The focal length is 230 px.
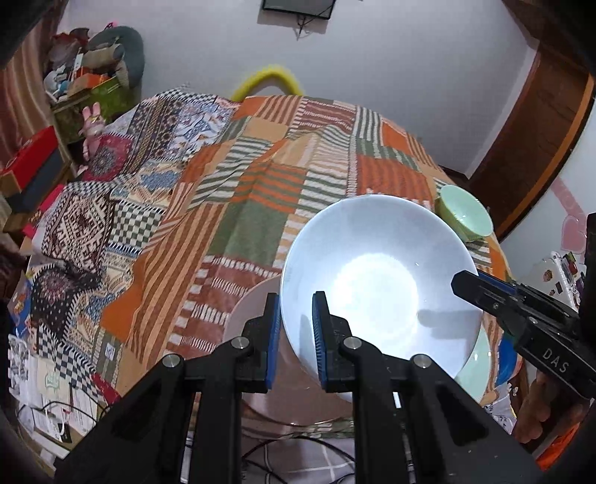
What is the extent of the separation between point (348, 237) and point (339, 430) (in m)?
0.203

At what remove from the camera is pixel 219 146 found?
54.4 cm

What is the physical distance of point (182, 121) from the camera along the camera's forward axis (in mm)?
655

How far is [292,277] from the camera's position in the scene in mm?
131

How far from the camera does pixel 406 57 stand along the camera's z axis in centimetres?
106.6

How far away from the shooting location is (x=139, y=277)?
34.8 centimetres

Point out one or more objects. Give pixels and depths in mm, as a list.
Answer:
- pink plate (247, 306): 214 mm
- white bowl (376, 282): 167 mm

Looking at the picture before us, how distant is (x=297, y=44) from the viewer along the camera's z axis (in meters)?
1.025

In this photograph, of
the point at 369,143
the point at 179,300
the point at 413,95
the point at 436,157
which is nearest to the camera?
the point at 179,300

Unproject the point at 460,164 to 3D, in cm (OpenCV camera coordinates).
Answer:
(169.5, -80.5, 187.1)

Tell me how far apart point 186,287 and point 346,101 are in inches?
62.71

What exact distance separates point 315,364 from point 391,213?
0.120 m

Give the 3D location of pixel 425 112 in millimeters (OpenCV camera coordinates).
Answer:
(1029, -1037, 1433)

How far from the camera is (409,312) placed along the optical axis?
160mm

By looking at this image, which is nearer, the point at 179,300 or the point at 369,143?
the point at 179,300

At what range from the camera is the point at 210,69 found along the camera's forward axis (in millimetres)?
1070

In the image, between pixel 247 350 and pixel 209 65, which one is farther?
pixel 209 65

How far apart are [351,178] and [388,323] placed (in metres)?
0.323
